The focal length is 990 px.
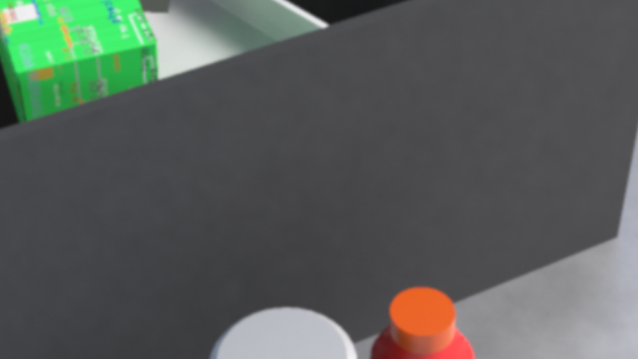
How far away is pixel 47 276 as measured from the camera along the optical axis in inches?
18.31

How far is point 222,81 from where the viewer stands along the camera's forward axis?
44.5cm

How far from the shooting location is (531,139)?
1.856 feet

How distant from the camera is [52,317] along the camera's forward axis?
481 mm

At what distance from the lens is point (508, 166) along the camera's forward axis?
1.870ft

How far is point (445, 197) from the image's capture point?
0.561 m

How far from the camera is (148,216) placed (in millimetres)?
472

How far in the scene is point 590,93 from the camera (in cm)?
56.5
